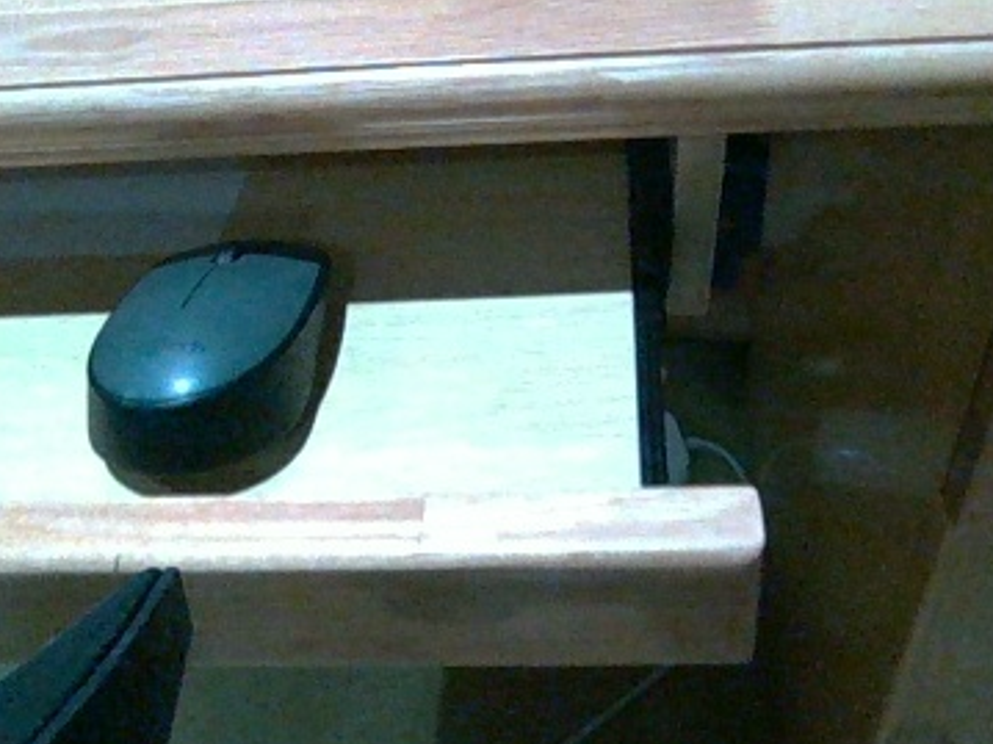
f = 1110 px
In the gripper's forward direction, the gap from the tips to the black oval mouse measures 16.8 cm.
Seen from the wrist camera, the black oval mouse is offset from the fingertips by 8.9 cm to the left.
